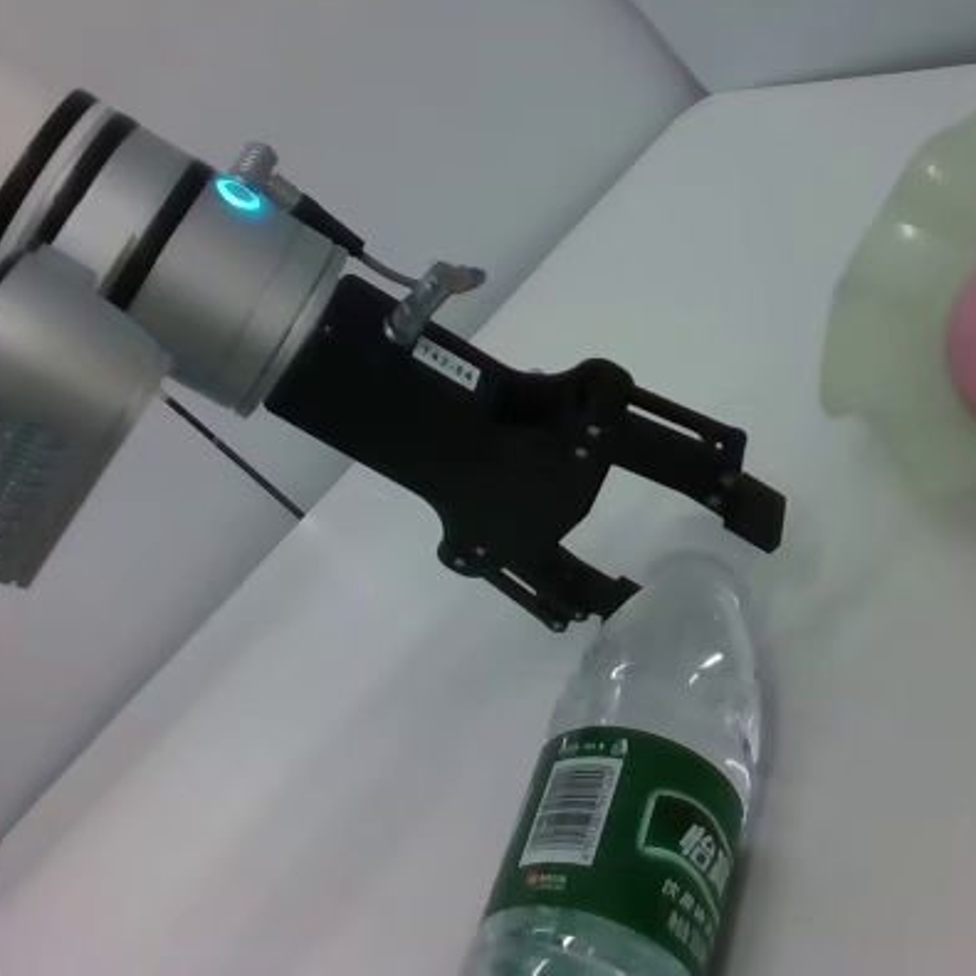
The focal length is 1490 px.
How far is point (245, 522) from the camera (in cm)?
86.0
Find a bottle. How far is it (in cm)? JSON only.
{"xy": [616, 878], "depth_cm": 36.5}
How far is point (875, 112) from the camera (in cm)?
72.3
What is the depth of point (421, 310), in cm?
41.7
